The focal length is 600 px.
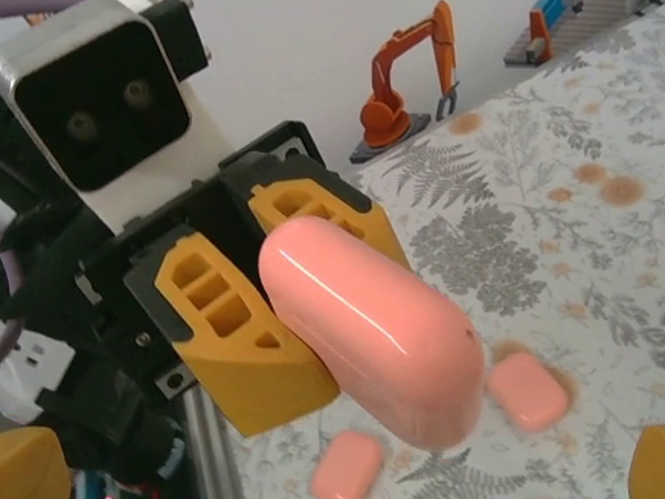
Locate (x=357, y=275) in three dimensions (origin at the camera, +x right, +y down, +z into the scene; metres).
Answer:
(0.005, 0.005, 0.125)

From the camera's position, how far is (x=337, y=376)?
139mm

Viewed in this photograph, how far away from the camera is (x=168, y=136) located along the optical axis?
184 mm

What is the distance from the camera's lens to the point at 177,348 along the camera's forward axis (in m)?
0.15

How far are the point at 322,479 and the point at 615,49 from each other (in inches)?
23.41

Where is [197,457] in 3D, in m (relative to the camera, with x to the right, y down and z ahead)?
(-0.120, 0.185, 0.541)

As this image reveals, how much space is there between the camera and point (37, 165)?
0.746 ft

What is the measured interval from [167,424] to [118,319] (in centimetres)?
36.9

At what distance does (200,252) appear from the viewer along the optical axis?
0.561ft

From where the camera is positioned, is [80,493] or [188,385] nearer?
[188,385]

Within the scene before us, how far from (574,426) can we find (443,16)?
0.52 metres

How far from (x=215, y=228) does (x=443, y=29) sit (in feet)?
2.09

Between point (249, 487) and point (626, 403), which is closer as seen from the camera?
point (626, 403)

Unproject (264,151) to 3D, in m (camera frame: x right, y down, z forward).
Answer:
(-0.025, -0.035, 0.218)

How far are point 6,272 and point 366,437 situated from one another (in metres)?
0.30

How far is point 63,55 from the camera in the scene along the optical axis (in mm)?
153

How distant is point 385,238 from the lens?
16.4 cm

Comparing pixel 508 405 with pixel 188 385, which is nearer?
pixel 188 385

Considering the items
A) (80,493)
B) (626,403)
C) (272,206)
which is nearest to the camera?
(272,206)

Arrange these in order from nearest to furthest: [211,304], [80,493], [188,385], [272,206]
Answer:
1. [211,304]
2. [272,206]
3. [188,385]
4. [80,493]

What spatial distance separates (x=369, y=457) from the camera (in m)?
0.47

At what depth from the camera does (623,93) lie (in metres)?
0.65

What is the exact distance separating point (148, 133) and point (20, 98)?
3.7 centimetres
